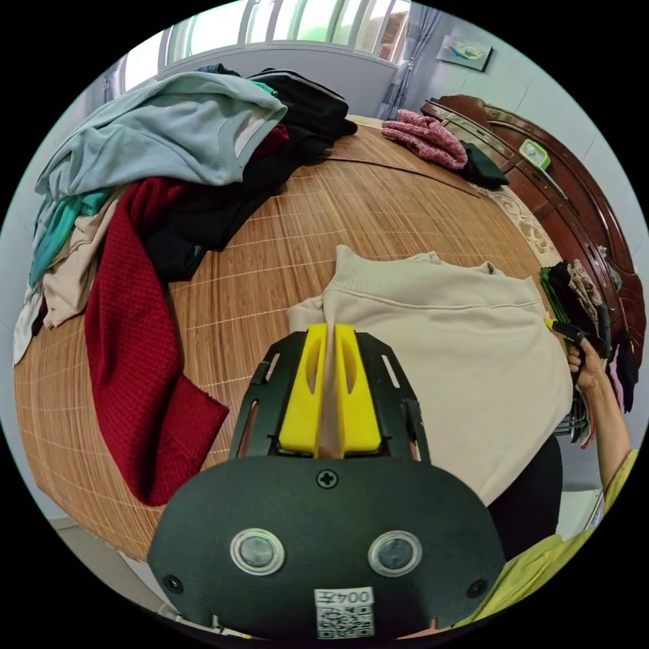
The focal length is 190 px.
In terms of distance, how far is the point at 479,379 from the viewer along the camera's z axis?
22.4cm

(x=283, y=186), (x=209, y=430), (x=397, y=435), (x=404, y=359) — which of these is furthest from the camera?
(x=283, y=186)

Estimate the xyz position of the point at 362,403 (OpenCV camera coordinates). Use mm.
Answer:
(15, 30, 75)

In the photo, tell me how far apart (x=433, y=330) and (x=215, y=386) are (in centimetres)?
28.8

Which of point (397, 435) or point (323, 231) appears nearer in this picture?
point (397, 435)

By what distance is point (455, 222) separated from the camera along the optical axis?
0.399 meters

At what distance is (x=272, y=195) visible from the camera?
319 mm

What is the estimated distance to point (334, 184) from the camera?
1.190ft

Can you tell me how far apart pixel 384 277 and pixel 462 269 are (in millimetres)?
171

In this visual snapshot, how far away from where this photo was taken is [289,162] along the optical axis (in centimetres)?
31.6

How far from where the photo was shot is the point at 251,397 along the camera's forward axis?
2.97 inches

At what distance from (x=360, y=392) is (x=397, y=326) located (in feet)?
0.578

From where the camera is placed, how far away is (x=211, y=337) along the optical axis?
208 millimetres

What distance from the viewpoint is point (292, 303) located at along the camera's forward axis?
243 millimetres

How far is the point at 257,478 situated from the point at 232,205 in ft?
1.198

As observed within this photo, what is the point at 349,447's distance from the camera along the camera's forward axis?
0.060 metres

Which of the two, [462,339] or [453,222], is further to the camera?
[453,222]

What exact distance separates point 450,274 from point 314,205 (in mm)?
278

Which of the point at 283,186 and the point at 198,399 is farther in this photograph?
the point at 283,186

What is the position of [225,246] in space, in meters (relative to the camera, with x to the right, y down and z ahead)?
(-0.159, -0.133, 0.258)

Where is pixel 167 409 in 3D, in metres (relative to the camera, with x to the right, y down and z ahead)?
(-0.177, 0.087, 0.157)

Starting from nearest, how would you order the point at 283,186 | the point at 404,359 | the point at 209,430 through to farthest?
1. the point at 209,430
2. the point at 404,359
3. the point at 283,186

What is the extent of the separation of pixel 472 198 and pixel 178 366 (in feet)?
3.385
